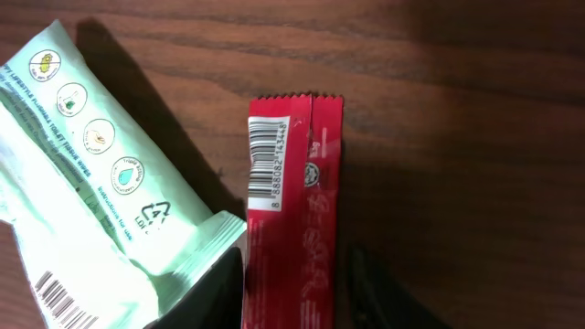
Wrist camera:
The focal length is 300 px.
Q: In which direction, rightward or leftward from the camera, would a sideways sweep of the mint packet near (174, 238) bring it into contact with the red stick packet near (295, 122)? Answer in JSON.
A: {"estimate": "rightward"}
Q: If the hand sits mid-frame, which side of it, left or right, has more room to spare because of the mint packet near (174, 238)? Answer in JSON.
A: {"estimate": "right"}
